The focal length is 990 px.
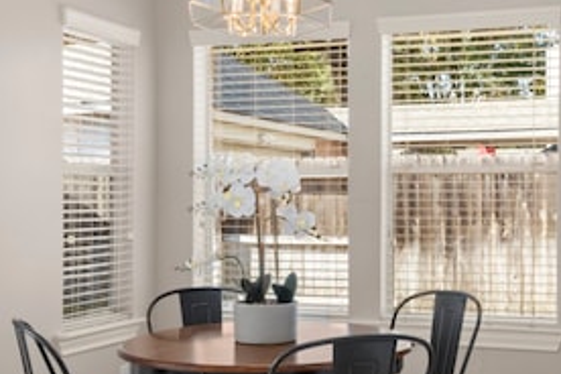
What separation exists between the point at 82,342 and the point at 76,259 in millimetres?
398

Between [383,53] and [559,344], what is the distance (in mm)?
1664

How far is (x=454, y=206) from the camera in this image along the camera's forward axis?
4.84 meters

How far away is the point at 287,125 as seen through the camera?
17.2 ft

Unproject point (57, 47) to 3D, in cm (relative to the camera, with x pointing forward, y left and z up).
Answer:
(461, 99, 63)

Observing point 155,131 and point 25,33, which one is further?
point 155,131

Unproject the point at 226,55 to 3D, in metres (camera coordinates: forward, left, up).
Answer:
(5.39, 0.28, 0.70)

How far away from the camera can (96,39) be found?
4.98 meters

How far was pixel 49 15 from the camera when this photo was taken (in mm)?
4566

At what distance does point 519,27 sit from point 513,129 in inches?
19.1

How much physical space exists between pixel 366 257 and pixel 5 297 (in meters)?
1.72

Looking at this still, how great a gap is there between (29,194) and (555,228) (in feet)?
7.90

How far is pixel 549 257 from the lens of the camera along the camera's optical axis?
182 inches

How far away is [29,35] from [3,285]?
108 cm

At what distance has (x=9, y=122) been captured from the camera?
4.31 metres

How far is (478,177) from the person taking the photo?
4791 mm

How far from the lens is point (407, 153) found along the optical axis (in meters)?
4.93

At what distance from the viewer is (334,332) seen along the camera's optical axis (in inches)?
140

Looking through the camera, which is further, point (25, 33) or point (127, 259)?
point (127, 259)

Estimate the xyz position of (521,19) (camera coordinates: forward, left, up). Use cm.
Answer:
(462, -114, 80)
